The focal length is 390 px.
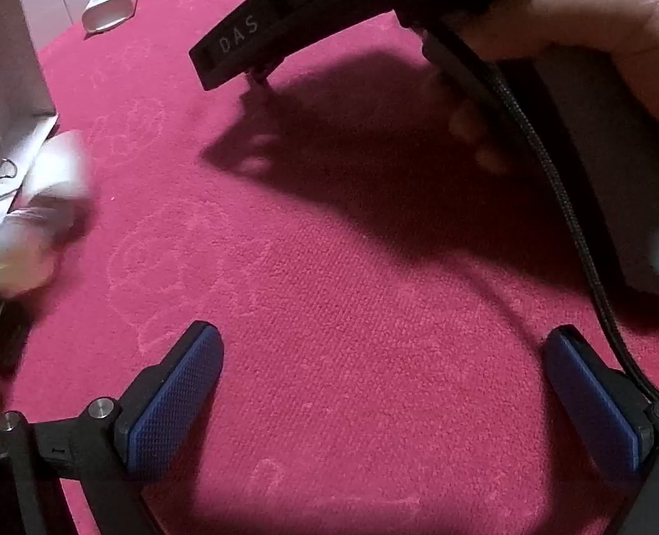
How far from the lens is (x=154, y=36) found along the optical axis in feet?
0.823

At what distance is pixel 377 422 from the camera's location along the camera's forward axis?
10.6 centimetres

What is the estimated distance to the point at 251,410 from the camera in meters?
0.111

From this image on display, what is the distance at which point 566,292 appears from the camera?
0.383 feet

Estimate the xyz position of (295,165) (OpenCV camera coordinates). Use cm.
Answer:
(-1.5, -4.3, 15.9)

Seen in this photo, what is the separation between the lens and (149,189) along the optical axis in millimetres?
161

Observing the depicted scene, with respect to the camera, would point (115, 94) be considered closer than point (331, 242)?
No

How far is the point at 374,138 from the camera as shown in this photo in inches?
6.36

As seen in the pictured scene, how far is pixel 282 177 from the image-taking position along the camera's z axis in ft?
0.512

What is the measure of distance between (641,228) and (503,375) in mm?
61

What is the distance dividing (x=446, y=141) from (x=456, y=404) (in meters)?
0.110

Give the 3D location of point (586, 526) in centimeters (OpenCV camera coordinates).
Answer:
(7.2, 8.2, 7.8)

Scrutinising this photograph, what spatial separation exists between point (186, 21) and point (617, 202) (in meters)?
0.321

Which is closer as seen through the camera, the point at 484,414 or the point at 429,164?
the point at 484,414

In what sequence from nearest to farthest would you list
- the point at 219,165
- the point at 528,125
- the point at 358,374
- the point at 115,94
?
the point at 528,125, the point at 358,374, the point at 219,165, the point at 115,94

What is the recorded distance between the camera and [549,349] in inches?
4.00

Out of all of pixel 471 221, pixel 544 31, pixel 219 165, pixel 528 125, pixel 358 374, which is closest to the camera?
pixel 544 31

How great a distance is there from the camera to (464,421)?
102mm

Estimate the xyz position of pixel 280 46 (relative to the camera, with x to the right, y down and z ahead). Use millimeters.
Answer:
(-19, -73, 114)

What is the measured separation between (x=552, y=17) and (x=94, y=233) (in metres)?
0.186

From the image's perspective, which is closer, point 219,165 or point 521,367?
point 521,367

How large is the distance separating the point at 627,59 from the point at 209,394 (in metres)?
0.151
